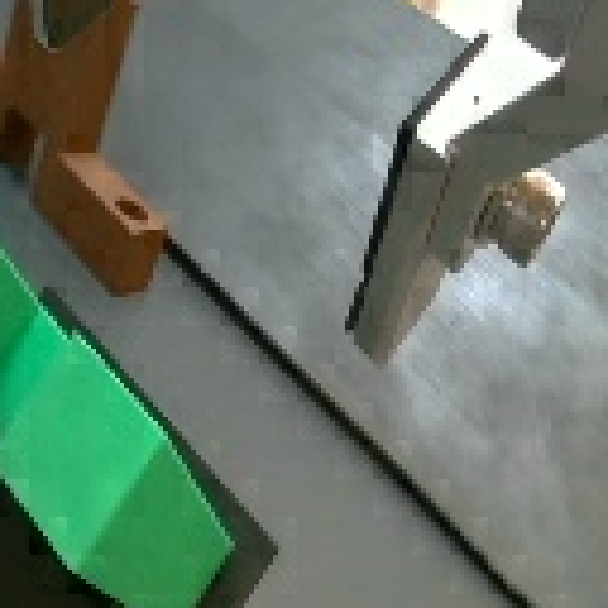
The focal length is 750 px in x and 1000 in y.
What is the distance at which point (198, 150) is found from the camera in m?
0.467

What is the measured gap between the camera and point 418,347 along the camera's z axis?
0.417 m

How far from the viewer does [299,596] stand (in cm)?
30.2

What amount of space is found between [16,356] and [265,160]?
26.3cm

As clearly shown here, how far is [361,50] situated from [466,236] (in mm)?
394

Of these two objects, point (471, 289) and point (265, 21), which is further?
point (265, 21)

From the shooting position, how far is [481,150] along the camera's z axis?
104 millimetres

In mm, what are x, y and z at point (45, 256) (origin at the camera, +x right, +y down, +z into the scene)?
(-135, -19, 378)

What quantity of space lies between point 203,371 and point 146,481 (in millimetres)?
217

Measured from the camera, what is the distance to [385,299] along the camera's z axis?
0.121 m

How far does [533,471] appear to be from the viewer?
39.5 cm

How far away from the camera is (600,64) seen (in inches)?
3.63

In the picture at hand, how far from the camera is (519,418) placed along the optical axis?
0.404 metres

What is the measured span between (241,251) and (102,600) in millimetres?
270

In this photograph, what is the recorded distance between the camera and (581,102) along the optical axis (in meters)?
0.095

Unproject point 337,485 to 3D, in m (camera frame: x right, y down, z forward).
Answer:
(0.015, 0.066, 0.371)

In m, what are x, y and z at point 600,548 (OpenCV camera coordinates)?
(0.137, 0.086, 0.382)

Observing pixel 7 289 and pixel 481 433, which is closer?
pixel 7 289

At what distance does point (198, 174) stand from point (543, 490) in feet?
0.759

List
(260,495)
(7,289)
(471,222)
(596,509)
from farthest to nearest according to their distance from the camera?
(596,509), (260,495), (7,289), (471,222)

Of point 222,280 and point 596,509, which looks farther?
point 222,280

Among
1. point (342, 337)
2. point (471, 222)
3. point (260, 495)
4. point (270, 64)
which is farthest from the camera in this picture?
point (270, 64)

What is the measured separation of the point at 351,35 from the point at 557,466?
231 mm
